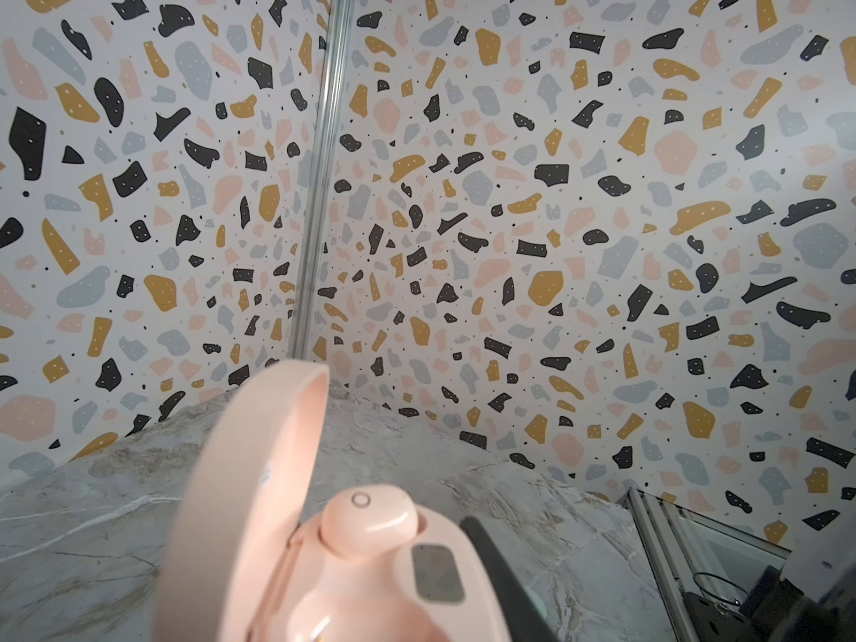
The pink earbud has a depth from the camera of 8 cm.
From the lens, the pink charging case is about 7 cm away.
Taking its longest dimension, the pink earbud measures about 2 cm.
